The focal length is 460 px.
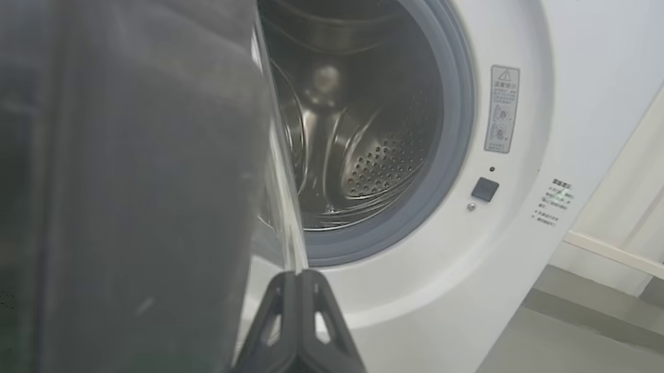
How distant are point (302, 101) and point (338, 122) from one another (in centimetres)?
7.2

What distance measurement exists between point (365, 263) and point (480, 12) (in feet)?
0.92

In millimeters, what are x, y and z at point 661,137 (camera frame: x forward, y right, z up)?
(1255, 878, 129)

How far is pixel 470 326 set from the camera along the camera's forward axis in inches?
20.65

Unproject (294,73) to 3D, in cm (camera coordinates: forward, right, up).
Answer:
(73.4, -6.0, 17.8)

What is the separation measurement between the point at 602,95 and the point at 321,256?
0.32 m

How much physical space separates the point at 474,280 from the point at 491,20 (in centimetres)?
26.4

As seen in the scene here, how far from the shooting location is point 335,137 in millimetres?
792

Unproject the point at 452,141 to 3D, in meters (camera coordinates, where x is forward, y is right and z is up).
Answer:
(0.465, 0.119, 0.044)

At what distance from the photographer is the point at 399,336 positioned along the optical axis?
53.3 cm

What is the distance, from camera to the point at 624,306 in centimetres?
143.1

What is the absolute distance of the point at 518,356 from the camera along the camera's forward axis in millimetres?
1085

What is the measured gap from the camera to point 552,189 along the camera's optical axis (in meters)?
0.46

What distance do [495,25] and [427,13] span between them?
6.3cm

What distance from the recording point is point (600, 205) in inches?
52.64

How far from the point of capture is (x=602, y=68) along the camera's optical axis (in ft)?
1.38

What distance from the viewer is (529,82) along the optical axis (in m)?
0.44
